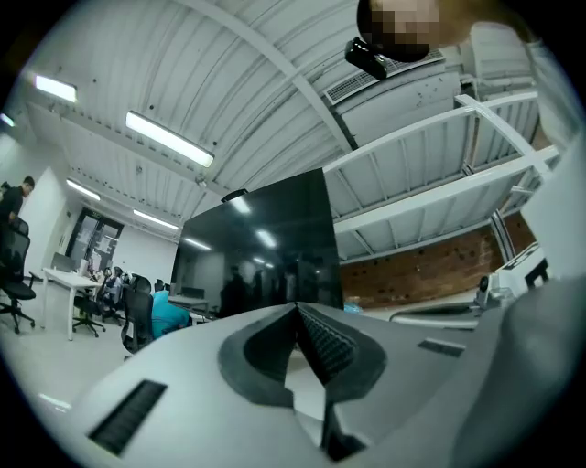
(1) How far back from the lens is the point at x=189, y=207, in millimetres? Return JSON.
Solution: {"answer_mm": 2680}
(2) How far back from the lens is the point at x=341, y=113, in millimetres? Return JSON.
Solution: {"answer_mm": 988}
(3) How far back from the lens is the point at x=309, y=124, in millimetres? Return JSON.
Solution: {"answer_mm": 1303}
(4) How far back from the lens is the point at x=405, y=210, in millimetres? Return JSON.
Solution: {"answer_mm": 424}
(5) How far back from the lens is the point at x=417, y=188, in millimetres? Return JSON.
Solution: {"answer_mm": 834}
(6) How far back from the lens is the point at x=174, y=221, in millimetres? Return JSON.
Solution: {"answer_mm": 2936}
